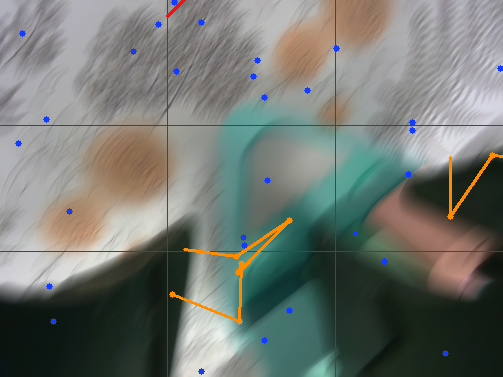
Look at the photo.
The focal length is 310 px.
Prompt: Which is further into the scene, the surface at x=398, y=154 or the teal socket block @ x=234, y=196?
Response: The surface at x=398, y=154.

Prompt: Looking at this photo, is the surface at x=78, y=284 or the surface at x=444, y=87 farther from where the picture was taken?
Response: The surface at x=444, y=87.

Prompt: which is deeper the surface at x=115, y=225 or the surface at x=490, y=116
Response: The surface at x=490, y=116.

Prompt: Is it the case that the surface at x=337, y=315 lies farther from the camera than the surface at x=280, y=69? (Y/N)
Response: N.

